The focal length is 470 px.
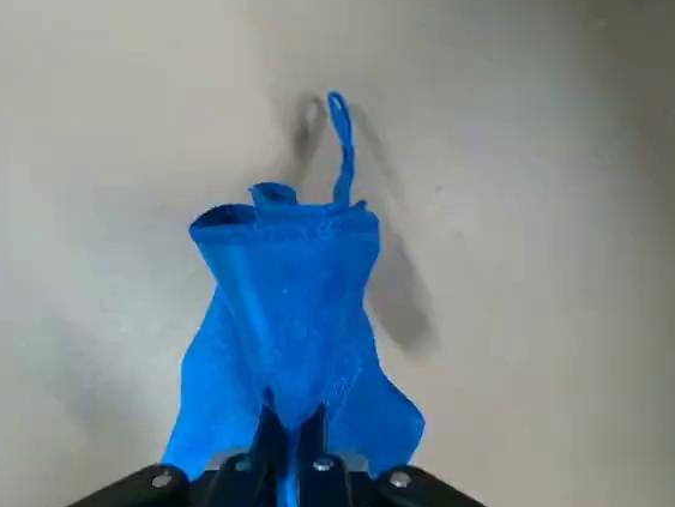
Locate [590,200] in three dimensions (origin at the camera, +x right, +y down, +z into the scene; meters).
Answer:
(0.142, -0.030, 0.266)

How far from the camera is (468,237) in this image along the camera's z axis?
26.2 centimetres

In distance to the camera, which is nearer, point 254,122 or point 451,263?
point 254,122

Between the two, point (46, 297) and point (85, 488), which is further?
point (85, 488)

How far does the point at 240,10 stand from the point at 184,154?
0.245 feet

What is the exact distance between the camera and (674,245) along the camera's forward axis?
277 mm

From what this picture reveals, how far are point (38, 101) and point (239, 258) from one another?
16.8cm

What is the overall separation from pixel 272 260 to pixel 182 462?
7.7cm

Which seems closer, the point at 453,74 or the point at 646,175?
the point at 453,74

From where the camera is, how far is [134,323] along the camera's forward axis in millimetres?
251

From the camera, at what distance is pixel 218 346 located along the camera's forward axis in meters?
0.144

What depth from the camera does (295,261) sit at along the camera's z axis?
0.427ft

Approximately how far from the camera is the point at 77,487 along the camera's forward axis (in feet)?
0.882

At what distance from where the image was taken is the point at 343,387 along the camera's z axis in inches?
5.60

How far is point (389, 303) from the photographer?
26.6cm

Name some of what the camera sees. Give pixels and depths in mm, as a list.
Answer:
- dishcloth (283, 296): 132 mm

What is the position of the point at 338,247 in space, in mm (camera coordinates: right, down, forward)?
(0, -2, 132)

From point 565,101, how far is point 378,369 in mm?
191
